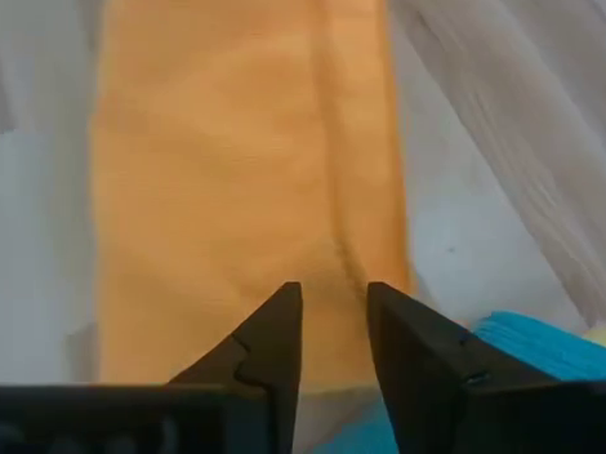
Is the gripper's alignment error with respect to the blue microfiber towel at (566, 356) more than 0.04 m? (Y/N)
Y
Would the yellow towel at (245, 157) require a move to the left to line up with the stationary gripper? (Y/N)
N
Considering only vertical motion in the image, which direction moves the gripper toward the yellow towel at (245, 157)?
Up
